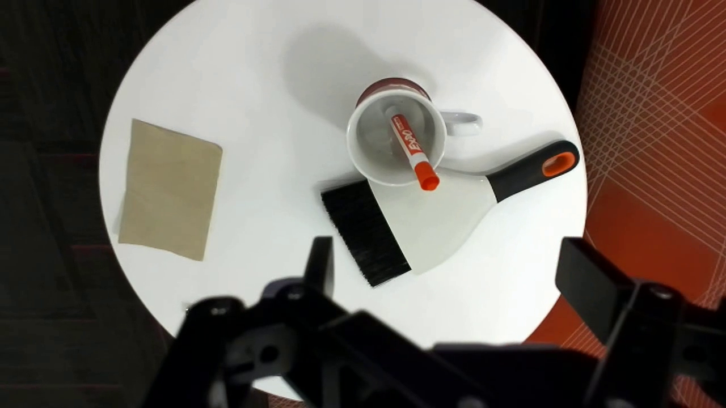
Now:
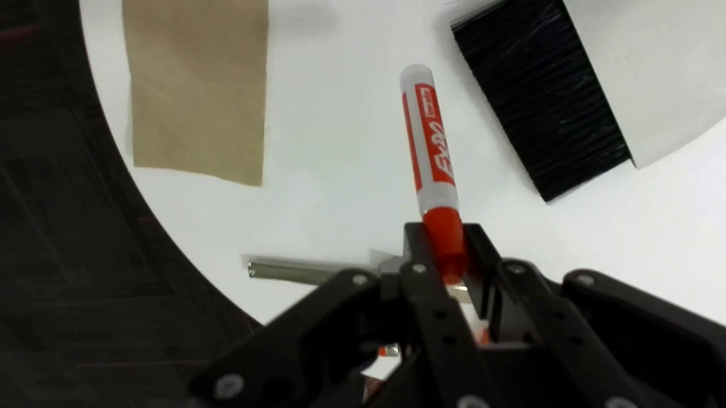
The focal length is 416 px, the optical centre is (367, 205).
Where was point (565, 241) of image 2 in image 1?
[385, 310]
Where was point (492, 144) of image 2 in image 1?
[343, 252]
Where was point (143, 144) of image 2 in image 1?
[127, 229]
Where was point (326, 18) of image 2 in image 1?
[253, 177]
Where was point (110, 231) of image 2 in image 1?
[42, 254]
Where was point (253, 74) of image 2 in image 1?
[205, 199]
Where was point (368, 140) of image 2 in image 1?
[271, 242]
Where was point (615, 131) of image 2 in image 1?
[401, 255]
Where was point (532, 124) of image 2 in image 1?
[360, 247]
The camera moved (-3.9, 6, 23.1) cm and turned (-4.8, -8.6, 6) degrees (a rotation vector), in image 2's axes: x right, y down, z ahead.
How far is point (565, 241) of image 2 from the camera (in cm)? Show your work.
Same point in image 1: (385, 310)
Lens distortion: small
Without the rotation = (385, 310) rotated by (4.8, 8.6, -6) degrees = (457, 270)
Shift in x = 457 - 565 = -108 px
Pixels from centre = 457 - 367 = 90 px
Depth = (focal length * move right - pixels from centre * move ahead) / shift = (416 * (-3.9) - 90 * 23.1) / (-108) = (-1622.4 - 2079) / (-108) = -3701.4 / (-108) = 34.3 cm
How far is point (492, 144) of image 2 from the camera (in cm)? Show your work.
Same point in image 1: (343, 252)
Lens distortion: small
Without the rotation = (343, 252) rotated by (4.8, 8.6, -6) degrees = (409, 216)
Shift in x = 409 - 492 = -83 px
Pixels from centre = 409 - 367 = 42 px
Depth = (focal length * move right - pixels from centre * move ahead) / shift = (416 * (-3.9) - 42 * 23.1) / (-83) = (-1622.4 - 970.2) / (-83) = -2592.6 / (-83) = 31.2 cm
